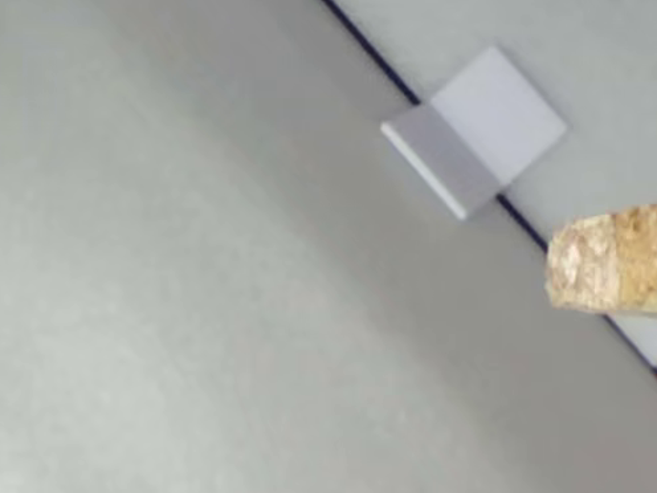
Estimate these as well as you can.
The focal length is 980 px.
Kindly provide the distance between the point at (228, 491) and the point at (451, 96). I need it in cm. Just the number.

30.0

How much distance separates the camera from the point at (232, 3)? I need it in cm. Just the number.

61.1

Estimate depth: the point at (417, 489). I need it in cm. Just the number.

48.7

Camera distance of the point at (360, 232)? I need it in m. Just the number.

0.564

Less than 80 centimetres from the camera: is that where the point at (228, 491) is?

yes

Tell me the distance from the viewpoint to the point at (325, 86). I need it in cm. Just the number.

61.8

